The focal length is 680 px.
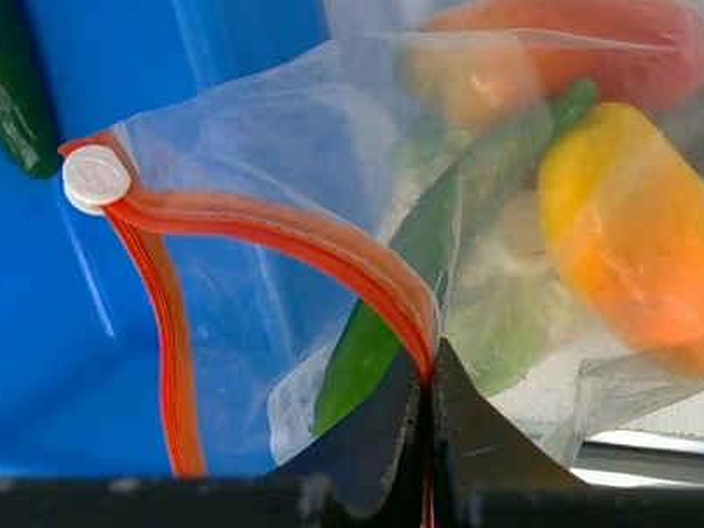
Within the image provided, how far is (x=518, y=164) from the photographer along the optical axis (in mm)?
244

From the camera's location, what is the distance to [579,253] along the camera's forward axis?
0.23m

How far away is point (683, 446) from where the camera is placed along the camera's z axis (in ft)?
1.16

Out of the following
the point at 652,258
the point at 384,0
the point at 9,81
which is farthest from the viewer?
the point at 9,81

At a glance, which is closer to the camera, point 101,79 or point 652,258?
point 652,258

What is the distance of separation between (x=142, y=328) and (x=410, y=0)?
318 mm

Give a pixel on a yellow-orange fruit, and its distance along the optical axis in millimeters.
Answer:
[656,236], 230 millimeters

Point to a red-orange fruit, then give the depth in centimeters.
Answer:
(595, 35), 24.3 centimeters

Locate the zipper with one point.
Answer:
(272, 227)

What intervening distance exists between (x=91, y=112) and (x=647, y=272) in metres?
0.40

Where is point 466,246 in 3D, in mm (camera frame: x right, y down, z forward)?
(42, -8, 250)

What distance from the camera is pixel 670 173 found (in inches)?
9.13

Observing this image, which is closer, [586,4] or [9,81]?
[586,4]

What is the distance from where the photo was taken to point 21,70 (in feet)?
1.51

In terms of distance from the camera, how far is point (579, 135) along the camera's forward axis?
23.8 centimetres

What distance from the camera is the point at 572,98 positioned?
0.789ft

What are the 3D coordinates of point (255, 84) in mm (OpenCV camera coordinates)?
(-38, -71, 271)

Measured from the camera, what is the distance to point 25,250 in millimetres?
511

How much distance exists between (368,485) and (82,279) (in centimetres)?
50.8

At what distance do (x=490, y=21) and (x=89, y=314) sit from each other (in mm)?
411

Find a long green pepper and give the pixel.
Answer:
[438, 244]
